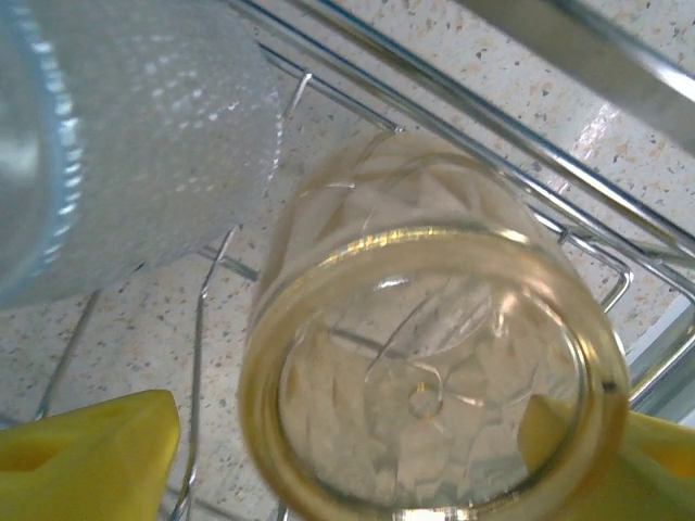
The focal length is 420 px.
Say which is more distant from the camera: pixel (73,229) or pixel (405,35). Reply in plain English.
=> Looks like pixel (405,35).
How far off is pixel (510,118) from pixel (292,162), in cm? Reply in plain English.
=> Roughly 7.7 cm.
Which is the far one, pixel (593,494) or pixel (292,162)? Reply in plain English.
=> pixel (292,162)
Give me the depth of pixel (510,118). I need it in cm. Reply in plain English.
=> 14.2 cm from the camera.
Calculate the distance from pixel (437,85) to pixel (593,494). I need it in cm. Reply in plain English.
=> 12.0 cm or so.
